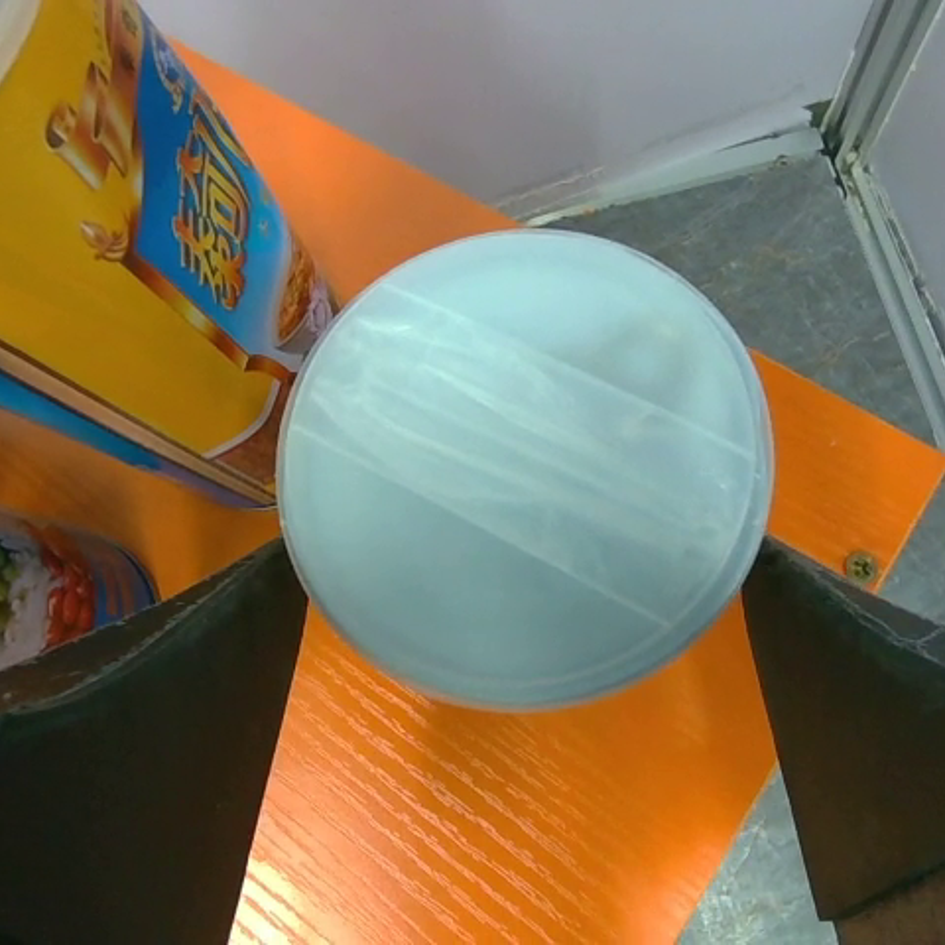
Relative to the hand, does the pale-lidded can at (109,280) fall on the left or right?
Options: left | right
=> left
Given the gripper's current pointing direction, how far ahead of the fingertips is the pale-lidded can at (109,280)?
=> 0.3 inches
